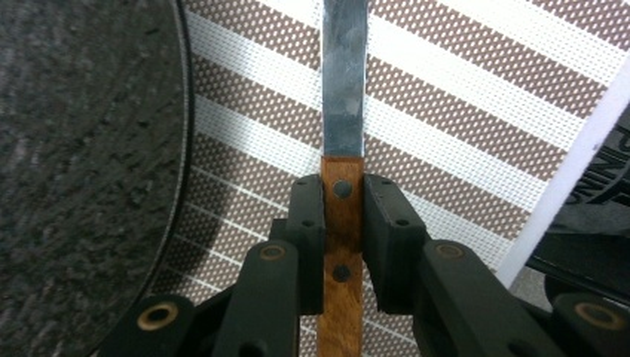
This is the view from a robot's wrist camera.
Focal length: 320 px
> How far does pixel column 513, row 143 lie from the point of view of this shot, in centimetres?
10.9 cm
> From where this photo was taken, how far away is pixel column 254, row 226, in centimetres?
12.0 cm
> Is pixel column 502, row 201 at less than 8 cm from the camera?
no
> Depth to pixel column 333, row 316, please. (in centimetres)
9.8 cm
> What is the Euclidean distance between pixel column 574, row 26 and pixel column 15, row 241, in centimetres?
20.0 cm
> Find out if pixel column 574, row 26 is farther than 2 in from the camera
yes
